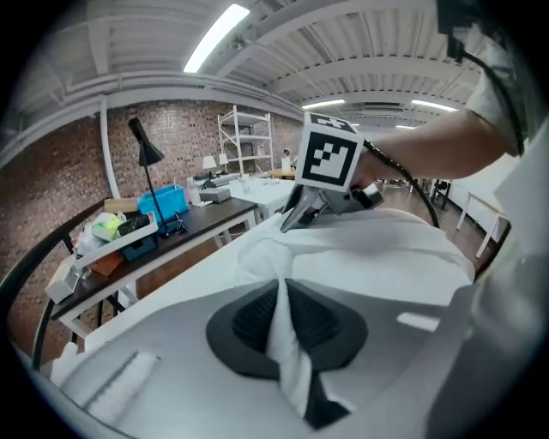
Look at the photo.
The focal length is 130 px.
Q: Camera distance of pixel column 240, row 111, in feet? Format: JSON
A: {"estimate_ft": 8.5}
Q: Pixel column 221, row 142 and pixel column 226, row 233: which is further from the camera? Format: JSON
A: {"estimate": "pixel column 221, row 142"}
Q: distance pixel column 214, row 144 and pixel column 240, row 111
In feet, please. Format: JSON
A: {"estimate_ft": 3.8}
Q: farther from camera: pixel column 190, row 152 than pixel column 274, row 107? Format: JSON
A: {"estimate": false}
